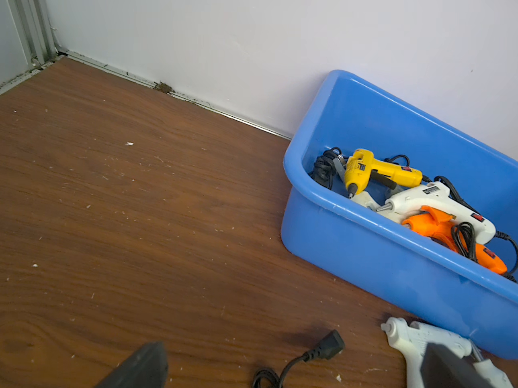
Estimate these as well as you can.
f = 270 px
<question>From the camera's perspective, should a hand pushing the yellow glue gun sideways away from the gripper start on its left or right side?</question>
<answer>left</answer>
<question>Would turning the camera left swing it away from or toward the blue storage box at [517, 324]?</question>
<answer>away from</answer>
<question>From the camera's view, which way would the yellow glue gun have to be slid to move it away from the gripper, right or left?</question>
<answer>right</answer>
